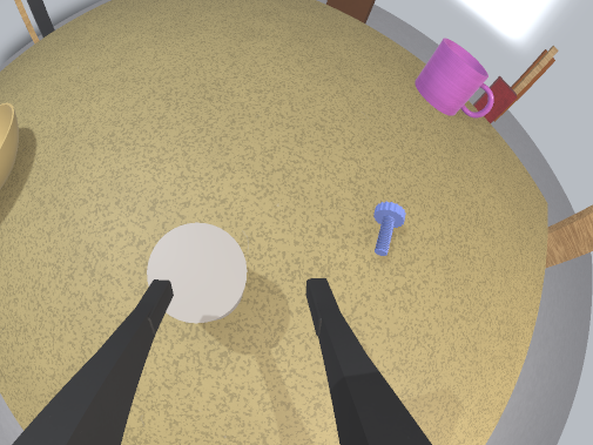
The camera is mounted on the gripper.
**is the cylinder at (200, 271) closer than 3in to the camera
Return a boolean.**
false

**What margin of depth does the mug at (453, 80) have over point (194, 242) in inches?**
6.2in

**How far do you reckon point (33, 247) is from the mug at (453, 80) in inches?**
21.8in

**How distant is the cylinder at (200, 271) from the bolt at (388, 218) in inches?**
6.3in

